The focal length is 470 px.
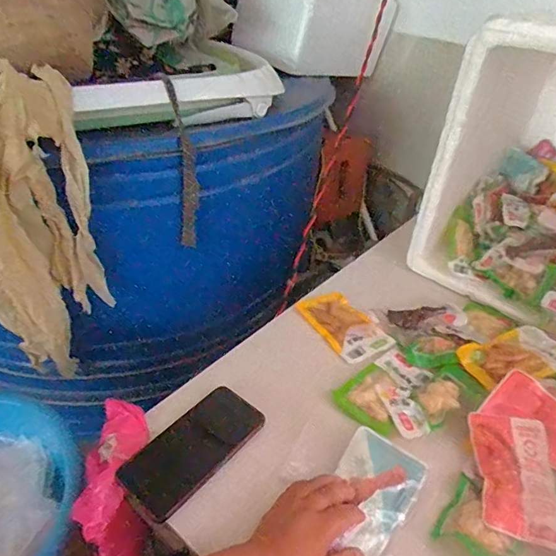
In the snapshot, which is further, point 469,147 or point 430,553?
point 469,147

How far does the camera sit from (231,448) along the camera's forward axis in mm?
524

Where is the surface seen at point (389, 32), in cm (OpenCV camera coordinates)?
(26.8, -59.1, 113.7)

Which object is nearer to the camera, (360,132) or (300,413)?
(300,413)

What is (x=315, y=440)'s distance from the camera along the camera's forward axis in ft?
1.758

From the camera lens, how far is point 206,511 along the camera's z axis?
0.467 meters

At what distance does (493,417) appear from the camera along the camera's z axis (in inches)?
21.44

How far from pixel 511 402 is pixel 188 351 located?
626 mm

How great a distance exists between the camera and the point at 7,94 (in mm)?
549

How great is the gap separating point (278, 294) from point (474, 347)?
0.520 m

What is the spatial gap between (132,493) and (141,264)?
421 mm

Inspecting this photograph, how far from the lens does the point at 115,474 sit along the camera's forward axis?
490 millimetres

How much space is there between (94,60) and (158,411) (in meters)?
0.593

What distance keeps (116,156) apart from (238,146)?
7.81 inches

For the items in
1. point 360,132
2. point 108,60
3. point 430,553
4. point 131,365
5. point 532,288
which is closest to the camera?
point 430,553

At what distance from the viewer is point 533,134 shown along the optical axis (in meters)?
0.874

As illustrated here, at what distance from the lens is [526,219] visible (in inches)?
31.83

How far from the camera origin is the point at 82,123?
643 millimetres

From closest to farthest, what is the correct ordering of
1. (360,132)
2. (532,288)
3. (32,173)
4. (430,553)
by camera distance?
(430,553)
(32,173)
(532,288)
(360,132)

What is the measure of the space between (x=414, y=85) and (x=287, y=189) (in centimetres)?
49.8

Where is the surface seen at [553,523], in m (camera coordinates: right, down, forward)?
(0.262, 0.234, 0.463)

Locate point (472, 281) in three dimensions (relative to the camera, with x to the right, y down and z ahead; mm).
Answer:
(311, 5, 767)
